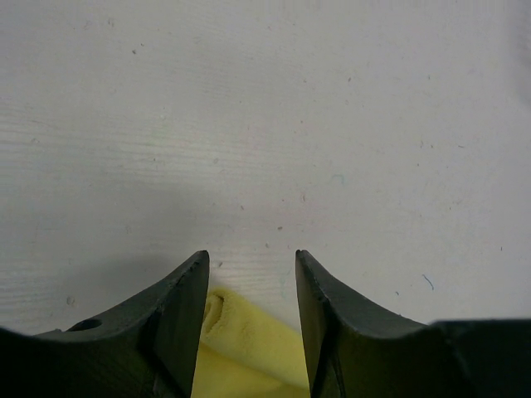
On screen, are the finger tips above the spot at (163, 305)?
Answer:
Yes.
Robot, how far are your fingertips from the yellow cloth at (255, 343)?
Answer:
Something like 7.5 centimetres.
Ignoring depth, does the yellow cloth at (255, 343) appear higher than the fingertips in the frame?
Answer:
No.
